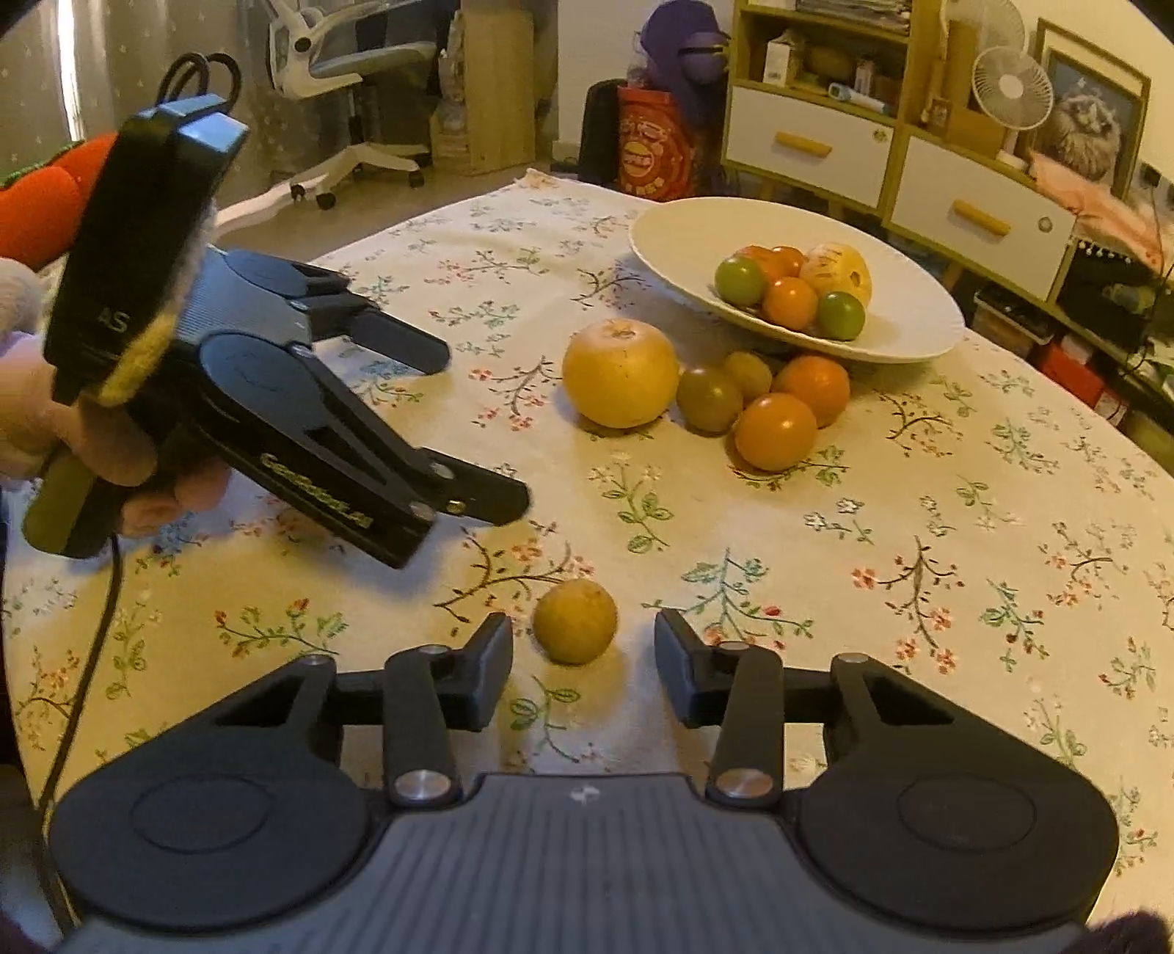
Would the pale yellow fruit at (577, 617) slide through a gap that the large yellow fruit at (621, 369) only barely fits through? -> yes
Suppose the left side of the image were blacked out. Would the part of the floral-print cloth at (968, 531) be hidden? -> no
